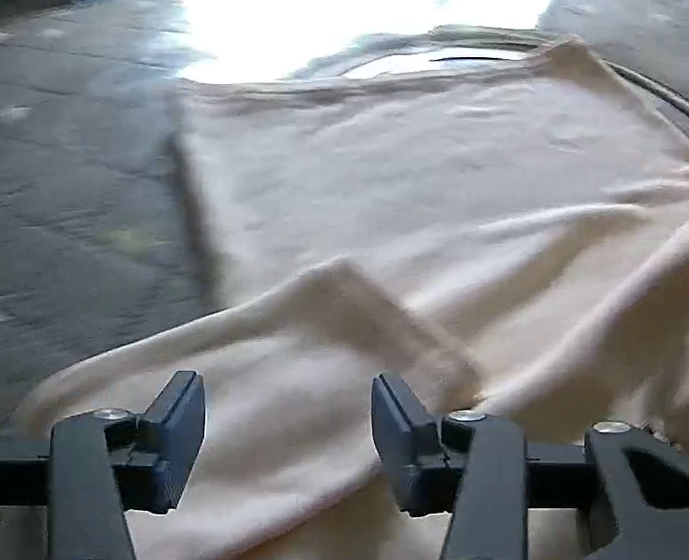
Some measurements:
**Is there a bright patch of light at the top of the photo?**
Yes, there is a bright patch of light at the top.

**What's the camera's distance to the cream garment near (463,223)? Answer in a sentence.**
I'd estimate 300 millimetres.

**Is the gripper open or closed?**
The gripper is open.

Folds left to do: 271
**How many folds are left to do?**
There are 271 folds left to do.

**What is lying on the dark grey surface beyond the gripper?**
A pale cream cloth is lying on the dark grey surface.

